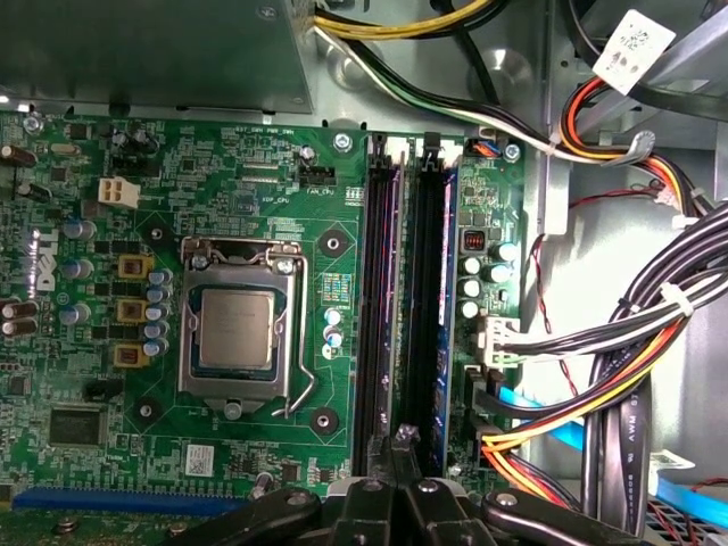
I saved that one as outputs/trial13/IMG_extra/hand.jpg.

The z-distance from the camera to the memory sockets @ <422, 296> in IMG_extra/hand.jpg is 0.185 m.
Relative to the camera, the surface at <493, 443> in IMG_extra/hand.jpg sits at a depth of 0.162 m.
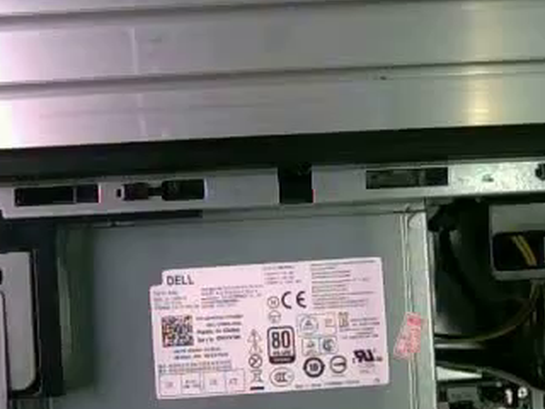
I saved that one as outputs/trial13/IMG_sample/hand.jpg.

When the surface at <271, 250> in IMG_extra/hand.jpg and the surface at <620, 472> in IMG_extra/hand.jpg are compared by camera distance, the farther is the surface at <271, 250> in IMG_extra/hand.jpg.
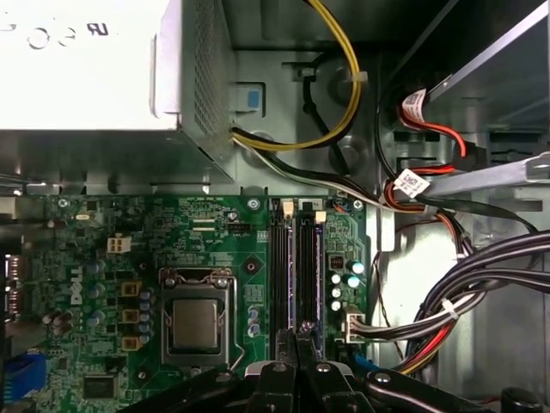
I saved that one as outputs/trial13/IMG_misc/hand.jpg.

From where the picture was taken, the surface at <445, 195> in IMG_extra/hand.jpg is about 0.176 m away.
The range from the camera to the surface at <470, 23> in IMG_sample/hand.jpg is 0.400 m.
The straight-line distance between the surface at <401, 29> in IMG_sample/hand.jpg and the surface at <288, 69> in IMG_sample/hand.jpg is 0.069 m.
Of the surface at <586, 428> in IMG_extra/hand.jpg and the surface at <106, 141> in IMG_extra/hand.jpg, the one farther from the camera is the surface at <106, 141> in IMG_extra/hand.jpg.
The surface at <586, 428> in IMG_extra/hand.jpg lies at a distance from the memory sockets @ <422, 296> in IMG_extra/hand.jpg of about 0.075 m.
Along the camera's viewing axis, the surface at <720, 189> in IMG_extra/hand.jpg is 0.149 m out.
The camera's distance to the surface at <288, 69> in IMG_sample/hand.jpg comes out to 0.392 m.
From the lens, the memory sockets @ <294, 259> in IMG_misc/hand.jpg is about 0.231 m away.
